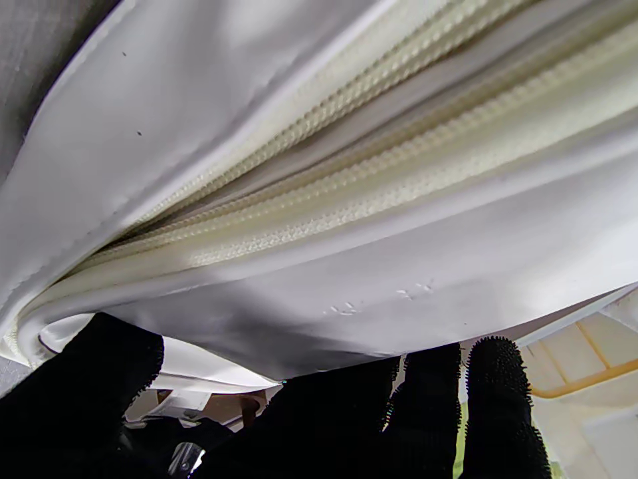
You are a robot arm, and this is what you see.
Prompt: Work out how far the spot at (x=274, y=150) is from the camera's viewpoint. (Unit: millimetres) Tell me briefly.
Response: Relative to the camera, the spot at (x=274, y=150) sits at a depth of 61 millimetres.

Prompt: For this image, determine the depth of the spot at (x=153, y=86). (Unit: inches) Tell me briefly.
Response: The spot at (x=153, y=86) lies at roughly 2.5 inches from the camera.

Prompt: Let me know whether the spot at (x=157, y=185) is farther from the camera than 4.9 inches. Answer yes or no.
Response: No

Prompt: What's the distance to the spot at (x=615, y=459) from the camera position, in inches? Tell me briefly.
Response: The camera sees the spot at (x=615, y=459) at a depth of 17.8 inches.

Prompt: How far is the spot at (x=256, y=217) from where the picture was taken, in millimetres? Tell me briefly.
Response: From the viewpoint of this photo, the spot at (x=256, y=217) is 62 millimetres away.

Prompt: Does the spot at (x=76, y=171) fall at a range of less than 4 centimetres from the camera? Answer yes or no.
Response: No

